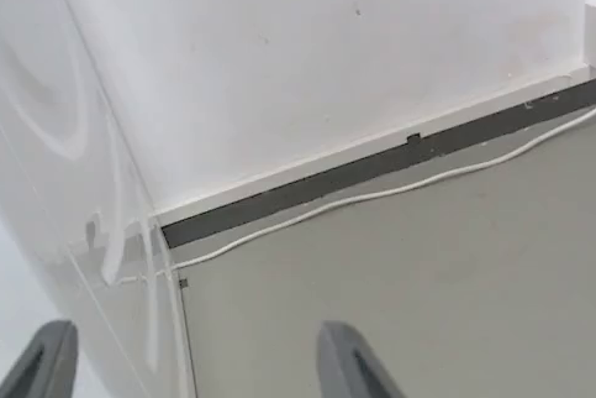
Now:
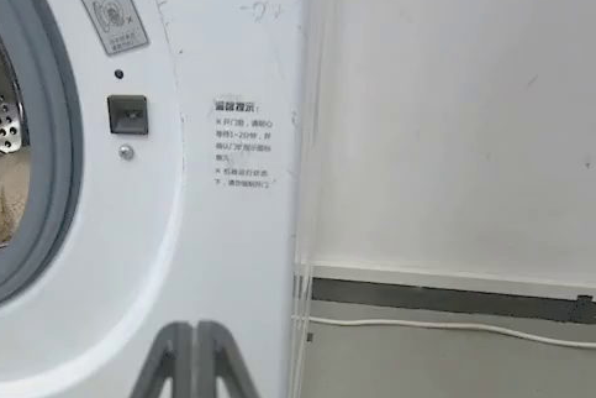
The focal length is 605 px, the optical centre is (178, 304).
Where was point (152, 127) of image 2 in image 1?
out of view
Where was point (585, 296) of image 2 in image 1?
[413, 135]
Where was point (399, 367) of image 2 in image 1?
[273, 275]
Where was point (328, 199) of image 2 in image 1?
[140, 146]
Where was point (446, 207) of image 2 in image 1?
[250, 106]
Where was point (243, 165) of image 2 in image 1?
out of view
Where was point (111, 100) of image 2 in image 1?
out of view
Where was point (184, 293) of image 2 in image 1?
out of view
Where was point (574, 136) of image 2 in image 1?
out of view
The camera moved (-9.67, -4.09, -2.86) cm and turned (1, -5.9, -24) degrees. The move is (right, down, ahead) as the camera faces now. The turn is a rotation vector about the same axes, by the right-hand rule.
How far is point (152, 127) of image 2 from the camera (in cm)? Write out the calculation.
In image 1: out of view, so can't triangulate
Depth ≈ 34.1 cm
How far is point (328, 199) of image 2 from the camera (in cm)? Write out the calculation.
In image 1: (140, 146)
Lens distortion: small
Corrected for the turn = (140, 146) rotated by (-1, 5.9, 24) degrees = (266, 167)
Disparity in x = 266 - 328 = -62 px
Pixels from centre = 266 - 178 = 88 px
Depth = (focal length · move right - pixels from centre · move ahead) / disparity = (605 · (-9.67) - 88 · (-2.86)) / (-62) = (-5850.35 - (-251.68)) / (-62) = -5598.67 / (-62) = 90.3 cm
